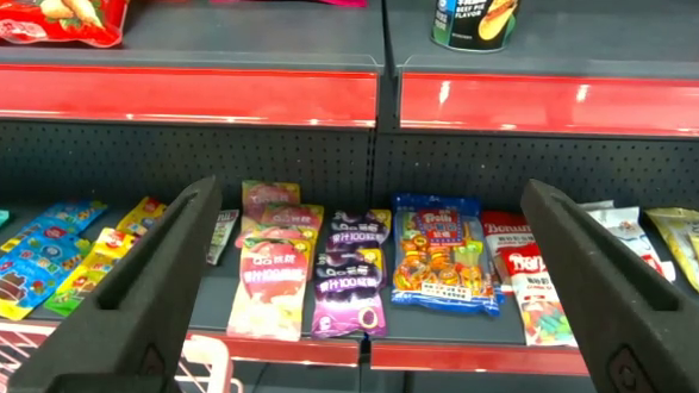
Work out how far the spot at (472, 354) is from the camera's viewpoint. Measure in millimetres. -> 557 millimetres
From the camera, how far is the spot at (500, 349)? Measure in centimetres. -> 55.5 centimetres
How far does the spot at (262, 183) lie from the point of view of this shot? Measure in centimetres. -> 74.2 centimetres
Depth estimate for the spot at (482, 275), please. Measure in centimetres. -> 61.2 centimetres
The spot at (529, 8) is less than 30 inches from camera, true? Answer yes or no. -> Yes
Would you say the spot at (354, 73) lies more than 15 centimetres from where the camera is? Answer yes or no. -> Yes
